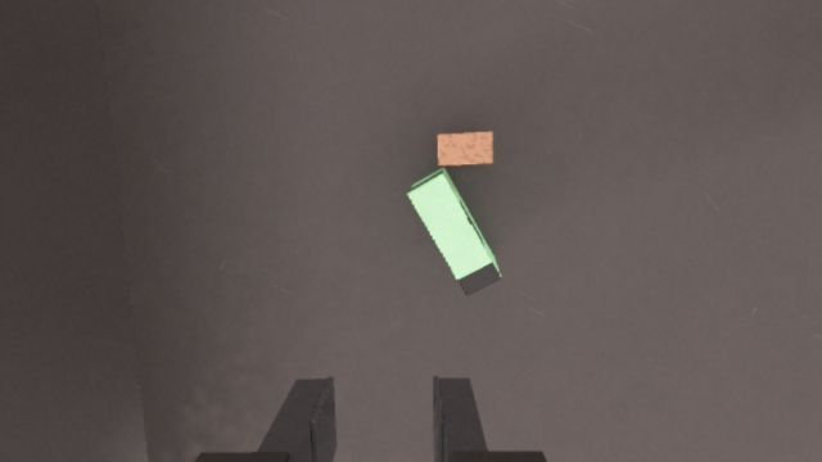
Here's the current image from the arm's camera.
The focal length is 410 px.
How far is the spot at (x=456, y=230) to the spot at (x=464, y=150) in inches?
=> 2
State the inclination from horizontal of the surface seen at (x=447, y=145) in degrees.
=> 0
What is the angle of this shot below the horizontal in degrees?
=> 76
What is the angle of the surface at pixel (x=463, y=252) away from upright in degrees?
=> 90
